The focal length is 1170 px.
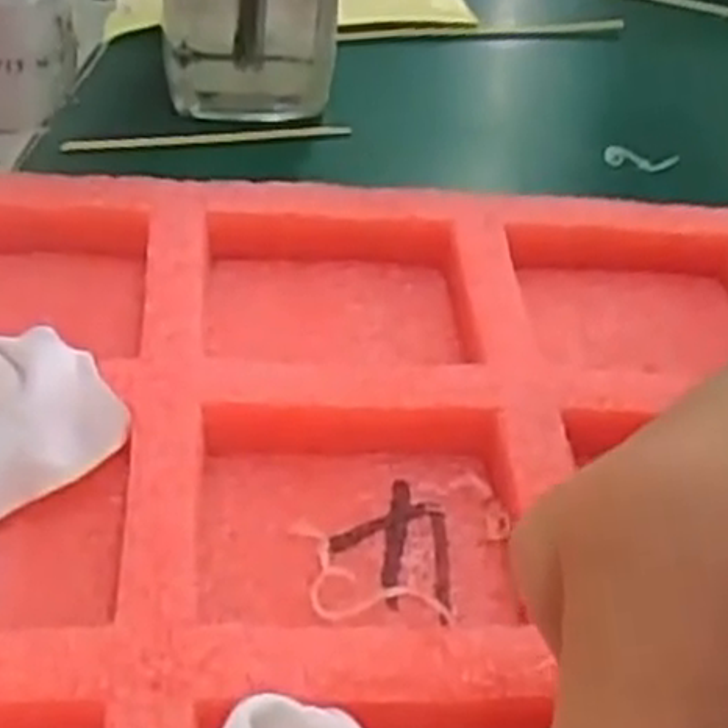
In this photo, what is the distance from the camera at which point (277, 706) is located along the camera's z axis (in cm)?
20.0

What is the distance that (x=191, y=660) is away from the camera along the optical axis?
208 millimetres

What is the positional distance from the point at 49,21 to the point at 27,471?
0.173 m

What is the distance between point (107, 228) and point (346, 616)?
4.92 inches

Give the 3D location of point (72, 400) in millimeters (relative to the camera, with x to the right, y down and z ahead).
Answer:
(-61, 7, 246)

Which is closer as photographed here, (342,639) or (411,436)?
(342,639)

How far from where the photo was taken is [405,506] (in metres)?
0.258

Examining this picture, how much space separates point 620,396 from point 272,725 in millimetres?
114

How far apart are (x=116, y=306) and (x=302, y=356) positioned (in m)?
0.051

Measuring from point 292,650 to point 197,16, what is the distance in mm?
269

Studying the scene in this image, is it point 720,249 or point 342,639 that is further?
point 720,249

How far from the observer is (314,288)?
0.309m

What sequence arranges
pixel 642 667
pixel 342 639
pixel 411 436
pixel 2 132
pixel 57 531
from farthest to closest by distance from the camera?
1. pixel 2 132
2. pixel 411 436
3. pixel 57 531
4. pixel 342 639
5. pixel 642 667

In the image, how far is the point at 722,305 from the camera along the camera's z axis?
1.063ft

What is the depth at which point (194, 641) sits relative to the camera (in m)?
0.211

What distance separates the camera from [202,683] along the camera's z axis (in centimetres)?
20.6

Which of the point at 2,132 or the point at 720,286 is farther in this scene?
the point at 2,132

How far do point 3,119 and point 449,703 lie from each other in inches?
9.73

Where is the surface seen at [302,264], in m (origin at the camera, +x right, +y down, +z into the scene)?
(-0.017, -0.027, 0.314)

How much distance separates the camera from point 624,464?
13.8 centimetres

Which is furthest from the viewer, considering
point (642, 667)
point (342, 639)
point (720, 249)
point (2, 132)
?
point (2, 132)

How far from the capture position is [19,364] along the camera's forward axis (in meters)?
0.255

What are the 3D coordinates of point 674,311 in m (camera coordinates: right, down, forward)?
(0.083, -0.015, 0.319)
